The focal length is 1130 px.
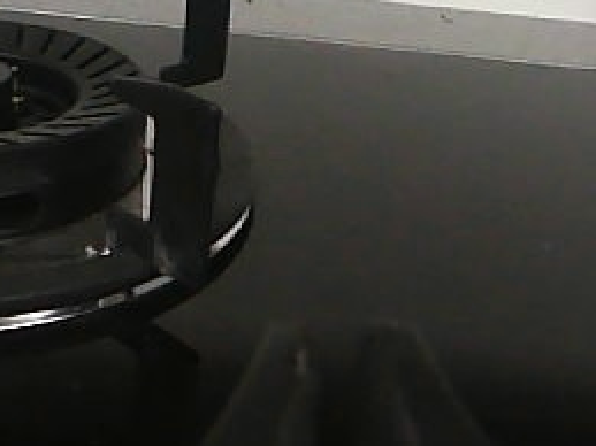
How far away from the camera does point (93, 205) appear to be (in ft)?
1.04

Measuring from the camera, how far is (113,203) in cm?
32.3

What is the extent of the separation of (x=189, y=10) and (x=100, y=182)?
0.10 meters

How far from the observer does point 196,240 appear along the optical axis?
0.28 metres

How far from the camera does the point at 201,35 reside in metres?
0.40

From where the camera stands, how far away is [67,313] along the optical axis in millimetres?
286

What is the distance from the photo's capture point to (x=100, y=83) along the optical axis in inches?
13.52

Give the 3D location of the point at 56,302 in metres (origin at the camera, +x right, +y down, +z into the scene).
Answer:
(-0.058, 0.019, 0.283)

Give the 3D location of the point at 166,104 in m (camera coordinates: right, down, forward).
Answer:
(-0.031, -0.028, 0.267)

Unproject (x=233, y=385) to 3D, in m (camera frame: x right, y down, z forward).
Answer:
(-0.015, 0.038, 0.274)

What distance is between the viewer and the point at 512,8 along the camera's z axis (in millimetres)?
596

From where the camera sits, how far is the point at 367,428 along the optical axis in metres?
0.10

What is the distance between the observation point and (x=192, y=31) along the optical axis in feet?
1.30
